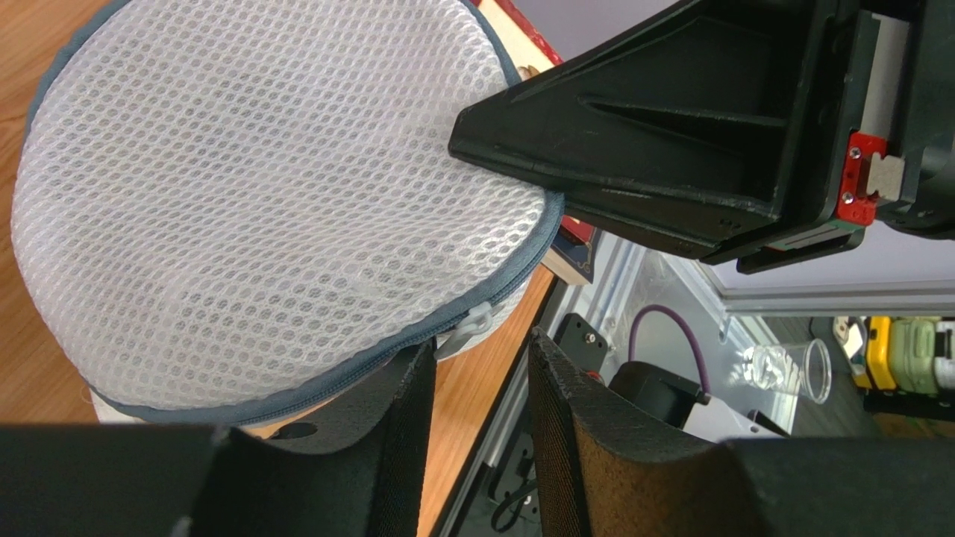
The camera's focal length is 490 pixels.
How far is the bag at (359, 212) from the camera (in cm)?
14.5
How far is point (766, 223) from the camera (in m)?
0.111
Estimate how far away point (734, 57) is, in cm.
12.7
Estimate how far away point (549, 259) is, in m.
0.406
